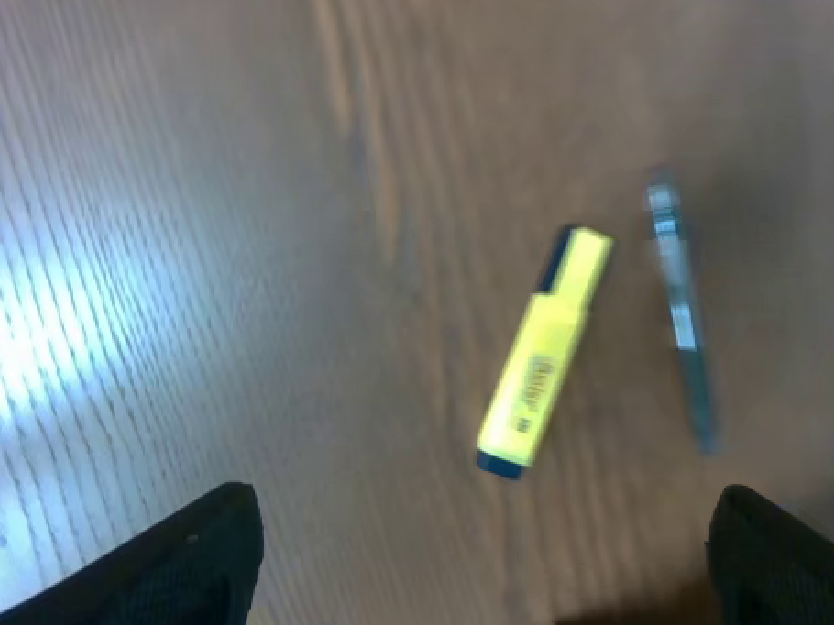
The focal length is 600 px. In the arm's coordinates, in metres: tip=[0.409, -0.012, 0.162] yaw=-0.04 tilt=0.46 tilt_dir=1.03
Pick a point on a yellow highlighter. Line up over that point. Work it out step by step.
Yellow highlighter: at (547, 334)
Spot straight below the gripper: (389, 361)
Offset right in the picture ≈ 0.071 m
Offset up in the picture ≈ 0.012 m
Picture right, in the arm's axes = (cos(yaw), sin(yaw)) = (cos(-0.04), sin(-0.04)) = (0.999, -0.040)
Picture up, in the arm's axes = (-sin(yaw), cos(yaw)) = (0.040, 0.999)
Move = offset right × picture right + offset up × picture up = 0.071 × (0.999, -0.040) + 0.012 × (0.040, 0.999) = (0.071, 0.009) m
Goal = tip + move = (0.409, -0.012) + (0.071, 0.009) = (0.480, -0.003) m
Distance to move = √(0.071² + 0.009²) = 0.072 m
Lined up to begin with (within 0.02 m)? 0.072 ≥ 0.02, so no
